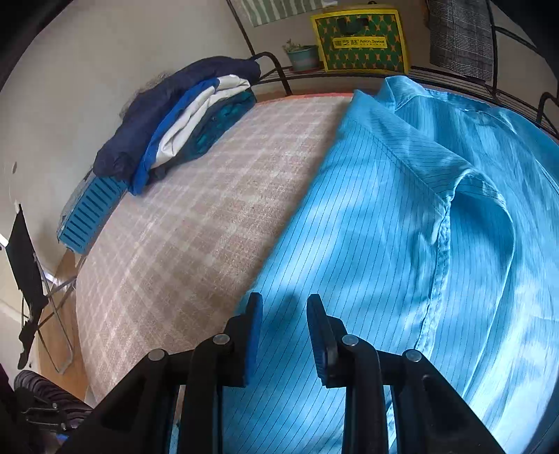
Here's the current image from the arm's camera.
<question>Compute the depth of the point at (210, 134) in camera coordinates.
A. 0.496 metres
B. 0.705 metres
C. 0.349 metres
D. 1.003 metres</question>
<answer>C</answer>
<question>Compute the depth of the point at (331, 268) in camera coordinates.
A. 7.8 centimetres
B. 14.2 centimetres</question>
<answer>B</answer>
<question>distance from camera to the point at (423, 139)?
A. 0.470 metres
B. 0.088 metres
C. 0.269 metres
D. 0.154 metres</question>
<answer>D</answer>
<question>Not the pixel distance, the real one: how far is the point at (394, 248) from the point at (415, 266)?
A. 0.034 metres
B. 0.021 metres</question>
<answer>B</answer>
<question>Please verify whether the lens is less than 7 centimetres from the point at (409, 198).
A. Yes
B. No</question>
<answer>B</answer>
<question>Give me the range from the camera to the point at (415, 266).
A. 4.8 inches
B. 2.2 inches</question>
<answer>A</answer>
